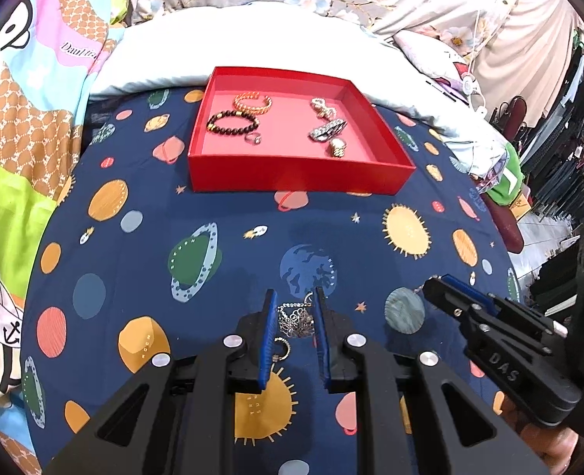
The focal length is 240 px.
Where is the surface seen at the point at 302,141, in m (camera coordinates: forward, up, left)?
(0.299, 0.127, -0.014)

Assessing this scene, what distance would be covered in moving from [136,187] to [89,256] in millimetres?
91

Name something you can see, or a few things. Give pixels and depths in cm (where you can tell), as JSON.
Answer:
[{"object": "silver filigree earring", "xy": [296, 320]}, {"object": "navy planet-print bedspread", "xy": [224, 253], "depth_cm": 20.0}]

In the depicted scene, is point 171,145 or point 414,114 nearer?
point 171,145

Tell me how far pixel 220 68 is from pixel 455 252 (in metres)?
0.439

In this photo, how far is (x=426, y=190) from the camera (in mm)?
306

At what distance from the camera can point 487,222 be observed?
1.035 feet

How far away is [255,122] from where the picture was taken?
0.296 m

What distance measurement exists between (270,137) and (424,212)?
22.5 cm

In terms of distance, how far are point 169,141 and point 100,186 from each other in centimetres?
10.4

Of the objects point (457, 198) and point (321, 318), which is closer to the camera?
point (321, 318)

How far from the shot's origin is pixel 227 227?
21.3cm

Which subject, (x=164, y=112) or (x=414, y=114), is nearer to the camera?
(x=164, y=112)

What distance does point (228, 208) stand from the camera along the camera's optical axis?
223 mm

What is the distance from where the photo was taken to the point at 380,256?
0.231m

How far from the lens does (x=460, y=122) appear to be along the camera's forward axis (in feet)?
1.580

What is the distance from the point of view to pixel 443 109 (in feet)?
1.601

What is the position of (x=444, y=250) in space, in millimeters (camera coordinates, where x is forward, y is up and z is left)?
(255, -17, -190)
